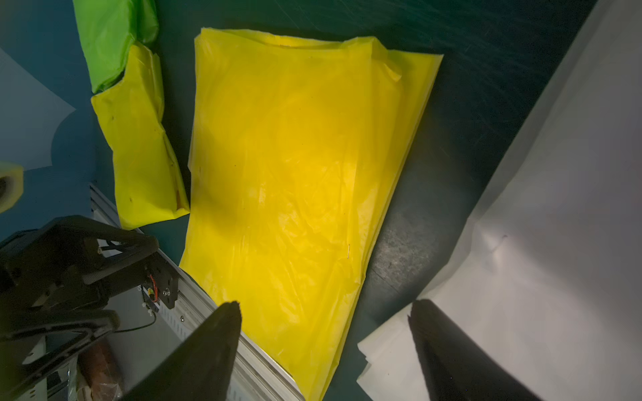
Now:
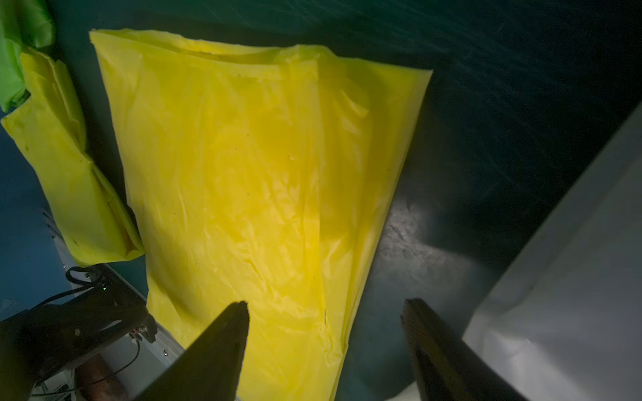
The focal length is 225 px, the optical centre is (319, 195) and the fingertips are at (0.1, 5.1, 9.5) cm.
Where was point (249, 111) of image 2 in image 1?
[314, 82]
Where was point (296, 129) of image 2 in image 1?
[348, 93]
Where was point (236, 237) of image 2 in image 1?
[286, 179]
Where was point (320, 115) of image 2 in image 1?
[367, 79]
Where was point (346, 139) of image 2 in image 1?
[385, 96]
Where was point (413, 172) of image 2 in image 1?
[425, 126]
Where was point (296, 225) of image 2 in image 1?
[335, 164]
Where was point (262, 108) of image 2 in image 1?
[325, 79]
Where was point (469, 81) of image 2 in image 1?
[466, 64]
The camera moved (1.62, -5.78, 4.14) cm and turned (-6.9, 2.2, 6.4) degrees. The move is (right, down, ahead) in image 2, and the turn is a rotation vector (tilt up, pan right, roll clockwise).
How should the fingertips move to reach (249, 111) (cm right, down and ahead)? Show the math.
Match in image 1: (314, 82)
Lens distortion: small, but non-square pixels can throw off triangulation
Depth by eye ~ 11.4 cm
Right of the camera ~ -3.6 cm
Down from the camera ~ -4.0 cm
Offset = (right, down, depth) - fingertips = (-3.6, -4.0, 11.4) - (0.1, 5.1, 9.5) = (-3.7, -9.1, 1.9) cm
Is that point where the fingertips would close? no
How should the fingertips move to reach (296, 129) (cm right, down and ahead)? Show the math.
Match in image 1: (348, 93)
Lens distortion: small, but non-square pixels can throw off triangulation
Depth by eye ~ 10.6 cm
Right of the camera ~ -1.1 cm
Down from the camera ~ -2.9 cm
Offset = (right, down, depth) - fingertips = (-1.1, -2.9, 10.6) - (0.1, 5.1, 9.5) = (-1.2, -8.0, 1.1) cm
Is that point where the fingertips would close? no
